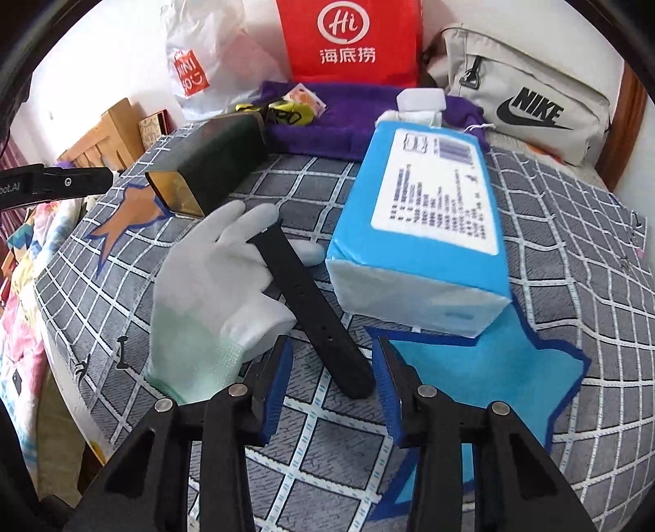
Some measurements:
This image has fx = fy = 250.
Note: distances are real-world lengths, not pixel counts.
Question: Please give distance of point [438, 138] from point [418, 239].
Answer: Approximately 4.2 inches

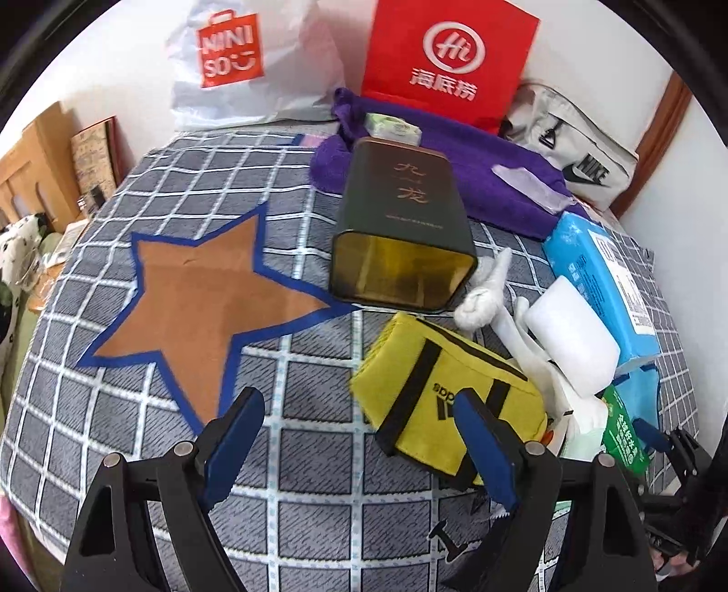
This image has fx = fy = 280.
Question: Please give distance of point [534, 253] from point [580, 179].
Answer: Approximately 11.9 inches

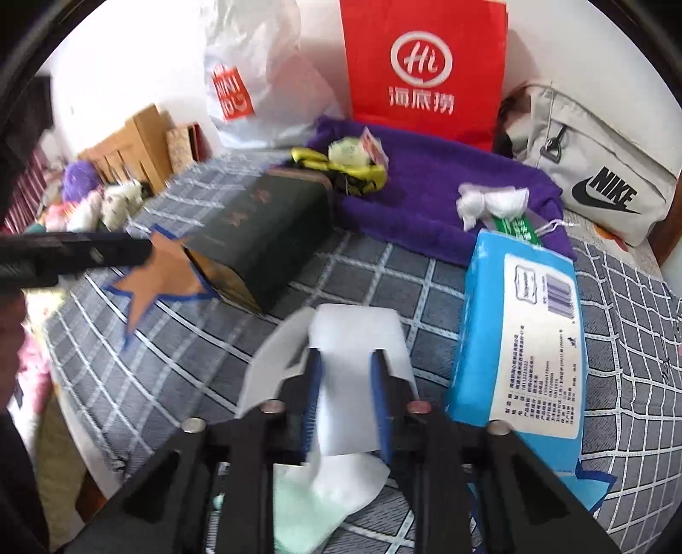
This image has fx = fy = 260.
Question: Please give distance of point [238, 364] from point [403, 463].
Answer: Approximately 6.1 inches

